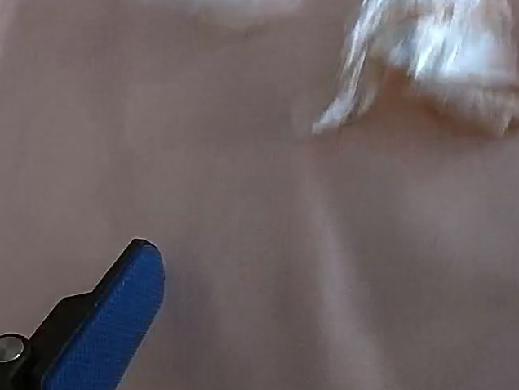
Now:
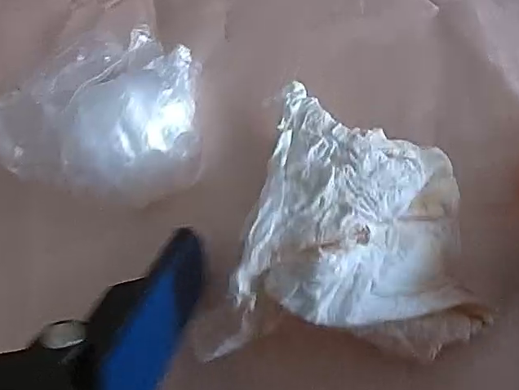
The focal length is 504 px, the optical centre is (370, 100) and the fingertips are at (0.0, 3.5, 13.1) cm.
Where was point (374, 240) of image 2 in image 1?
[456, 19]
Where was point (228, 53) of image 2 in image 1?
out of view
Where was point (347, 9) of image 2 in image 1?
out of view
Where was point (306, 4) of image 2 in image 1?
out of view
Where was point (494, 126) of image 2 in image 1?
out of view
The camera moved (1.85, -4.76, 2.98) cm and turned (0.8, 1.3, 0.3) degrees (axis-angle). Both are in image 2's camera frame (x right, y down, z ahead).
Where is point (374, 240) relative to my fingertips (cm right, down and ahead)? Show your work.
Same point in image 1: (456, 19)
Lens distortion: small
With the camera's turn undone = (456, 19) rotated by (-0.8, -1.3, -0.3) degrees = (444, 26)
Disparity in y = 26 − 240 = -214 px
Pixels from centre = 26 − 100 = -74 px
Depth = (focal length × move down − pixels from centre × move ahead) / disparity = (504 × (-4.76) − (-74) × 2.98) / (-214) = (-2399.04 − (-220.52)) / (-214) = -2178.52 / (-214) = 10.2 cm
Right of the camera = (x − centre x) × depth / focal length = (374 − 370) × 10.2 / 504 = 0.1 cm
Down from the camera = (y − centre y) × depth / focal length = (240 − 100) × 10.2 / 504 = 2.8 cm
From the fingertips = (right, down, depth) − fingertips = (0.1, 2.8, 10.2) − (0.0, 3.5, 13.1) = (0.1, -0.7, -2.9) cm
Between the fingers? maybe
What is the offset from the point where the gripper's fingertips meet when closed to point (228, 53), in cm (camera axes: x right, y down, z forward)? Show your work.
Same point in image 1: out of view, so can't triangulate
Depth ≈ 15.5 cm
Right of the camera = (x − centre x) × depth / focal length = (228 − 370) × 15.5 / 504 = -4.4 cm
Down from the camera = (y − centre y) × depth / focal length = (53 − 100) × 15.5 / 504 = -1.4 cm
From the fingertips = (right, down, depth) − fingertips = (-4.4, -1.4, 15.5) − (0.0, 3.5, 13.1) = (-4.4, -4.9, 2.4) cm
Between the fingers? no
